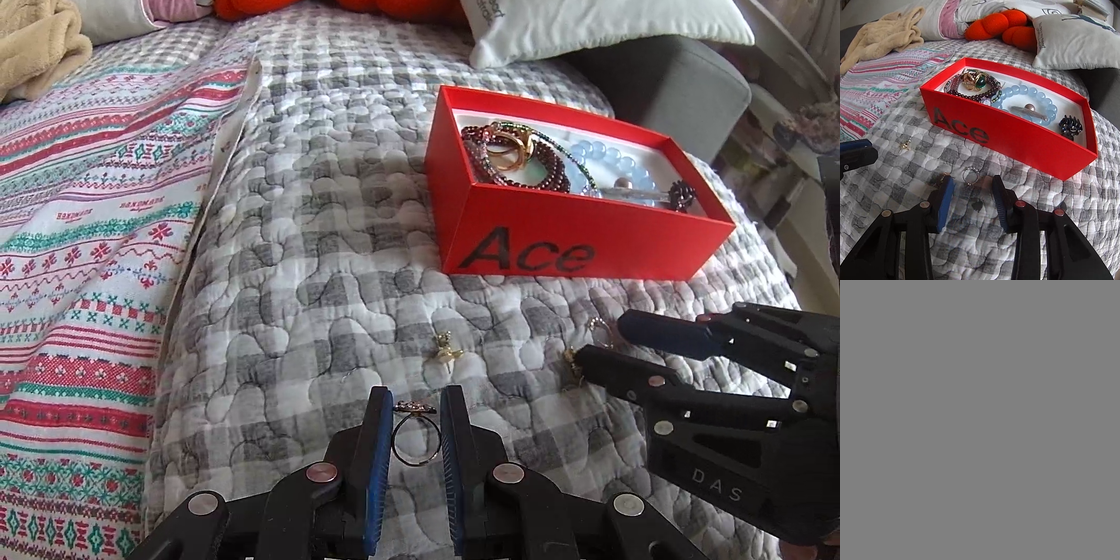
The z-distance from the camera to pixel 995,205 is 4.3in.
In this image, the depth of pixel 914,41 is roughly 21.1in.
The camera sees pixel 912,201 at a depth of 4.1in.
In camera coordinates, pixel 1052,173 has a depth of 4.9in.
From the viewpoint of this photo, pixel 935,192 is 3.4in away.
